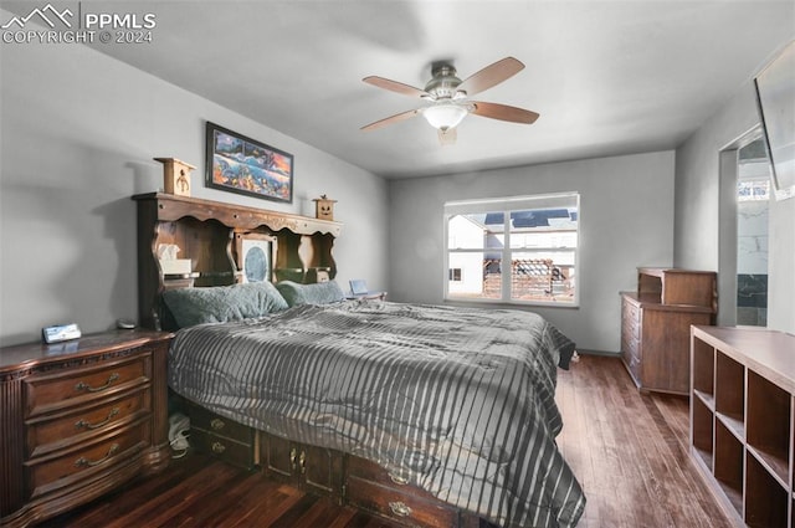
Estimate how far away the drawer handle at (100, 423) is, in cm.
186.2
